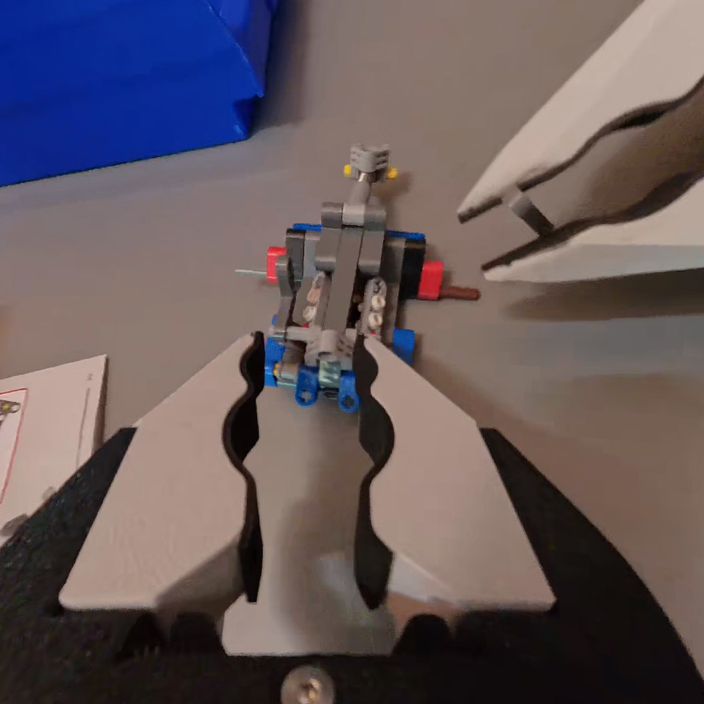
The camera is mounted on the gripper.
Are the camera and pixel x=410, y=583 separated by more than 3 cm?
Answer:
yes
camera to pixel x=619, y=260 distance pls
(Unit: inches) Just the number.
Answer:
4.8
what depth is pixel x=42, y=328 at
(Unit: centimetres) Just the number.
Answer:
22.7
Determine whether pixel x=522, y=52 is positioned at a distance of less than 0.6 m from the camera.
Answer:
yes
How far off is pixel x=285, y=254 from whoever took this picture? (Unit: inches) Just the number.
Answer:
7.1
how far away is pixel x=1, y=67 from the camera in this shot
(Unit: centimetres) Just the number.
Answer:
20.5
